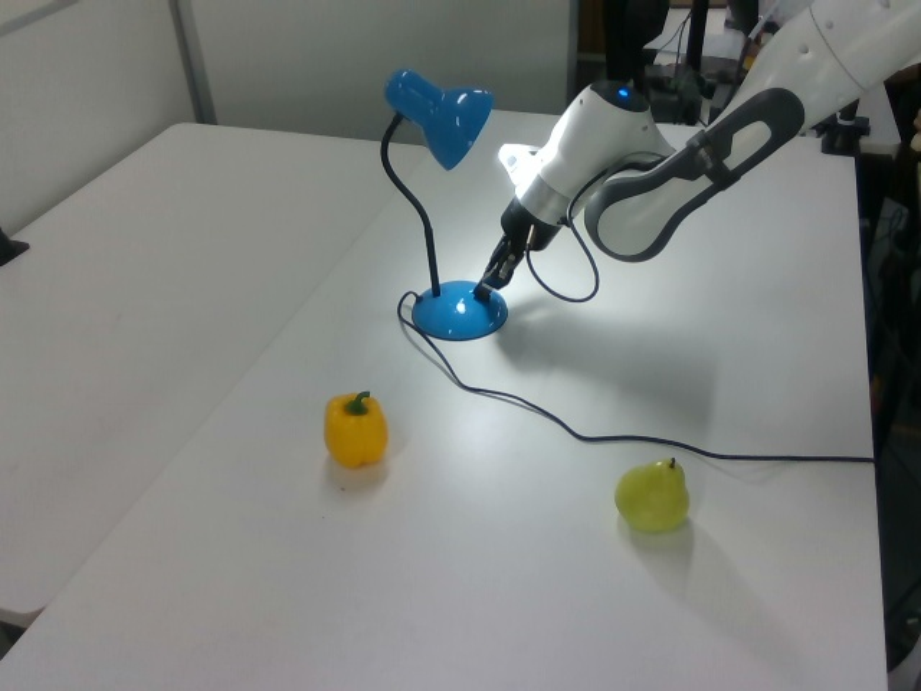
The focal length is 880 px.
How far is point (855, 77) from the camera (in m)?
0.88
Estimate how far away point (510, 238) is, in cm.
114.2
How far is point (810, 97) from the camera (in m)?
0.89
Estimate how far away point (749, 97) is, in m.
0.90
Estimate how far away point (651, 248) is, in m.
0.99
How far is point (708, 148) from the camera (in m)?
0.92
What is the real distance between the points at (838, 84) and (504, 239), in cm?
46.2
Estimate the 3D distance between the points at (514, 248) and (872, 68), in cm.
46.1
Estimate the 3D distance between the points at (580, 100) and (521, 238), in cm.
19.5
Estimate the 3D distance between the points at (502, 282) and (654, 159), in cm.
25.4
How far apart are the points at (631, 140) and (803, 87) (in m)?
0.20
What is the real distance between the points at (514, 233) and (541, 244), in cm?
3.9
